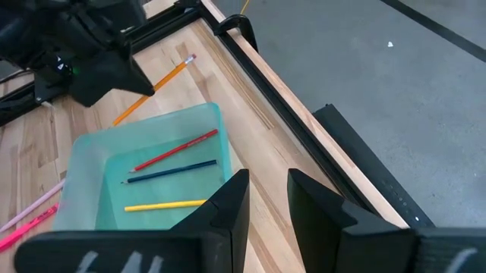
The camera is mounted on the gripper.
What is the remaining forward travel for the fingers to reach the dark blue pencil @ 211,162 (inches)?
10.8 in

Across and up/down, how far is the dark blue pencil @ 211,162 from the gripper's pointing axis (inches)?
left: 2.8 in / down: 5.1 in

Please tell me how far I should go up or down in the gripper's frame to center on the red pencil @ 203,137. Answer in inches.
down: 3.9 in

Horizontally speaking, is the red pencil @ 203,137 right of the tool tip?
no

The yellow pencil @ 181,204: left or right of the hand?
left

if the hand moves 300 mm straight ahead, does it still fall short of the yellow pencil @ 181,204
no

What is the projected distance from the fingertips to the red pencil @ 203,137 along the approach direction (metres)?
0.317 m

